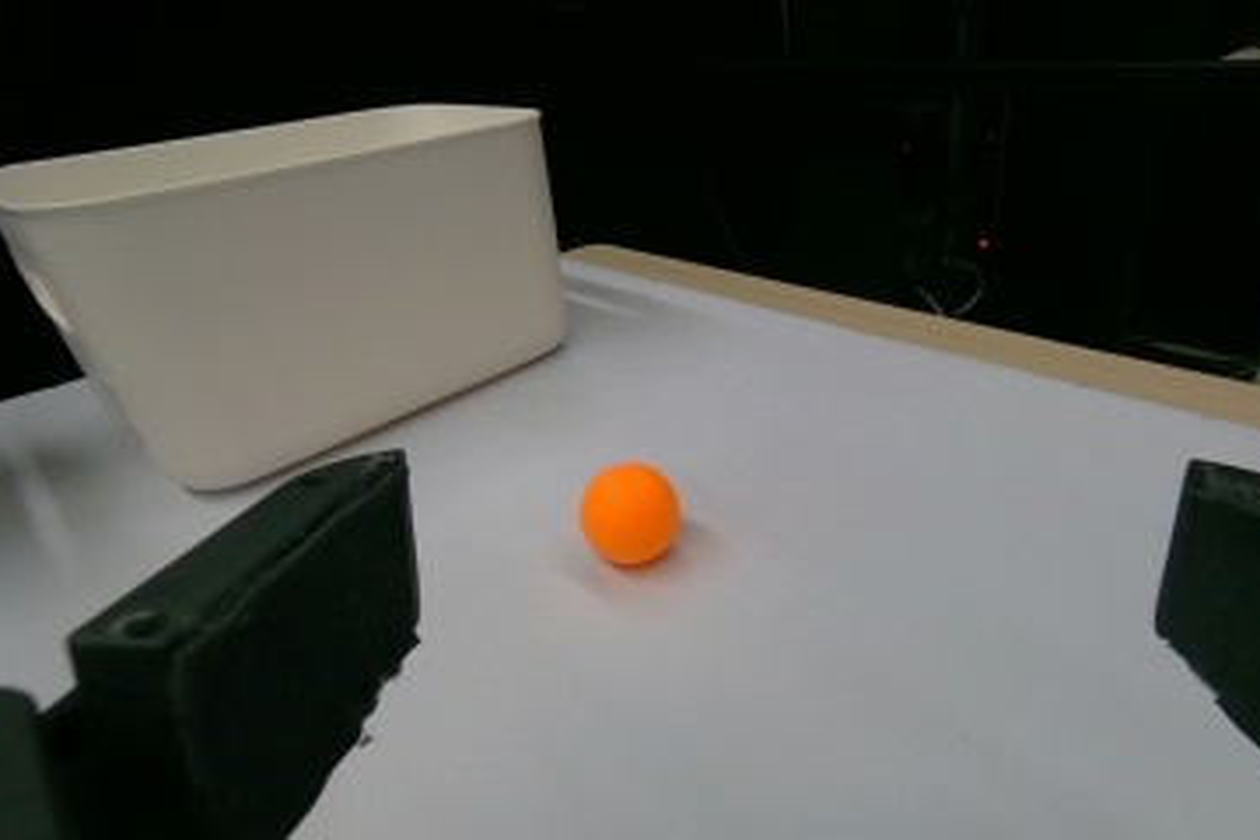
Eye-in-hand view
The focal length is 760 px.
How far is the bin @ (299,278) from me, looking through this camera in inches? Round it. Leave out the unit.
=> 14
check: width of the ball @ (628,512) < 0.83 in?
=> Nope.
